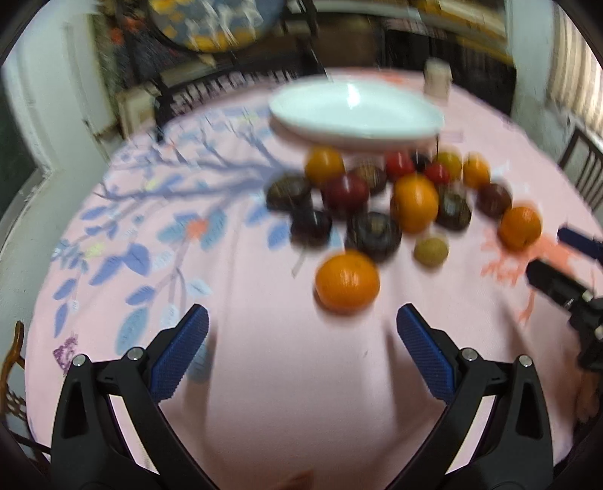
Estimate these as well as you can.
<question>what's the gap in depth from the spot at (x=296, y=393) to the spot at (x=270, y=259)
Report lengths in centimetres. Just the number.</question>
<answer>6</answer>
<question>From the camera's point of view, is the spot at (x=375, y=155) or the spot at (x=474, y=95) farther away?</question>
<answer>spot at (x=474, y=95)</answer>
<question>How far is the spot at (x=273, y=242) from where the picture was taken, in centimetres? Just the number.</question>
<answer>18</answer>
<question>Compare the depth of the spot at (x=237, y=169) and the spot at (x=222, y=107); which is closer to the camera?</question>
<answer>spot at (x=237, y=169)</answer>
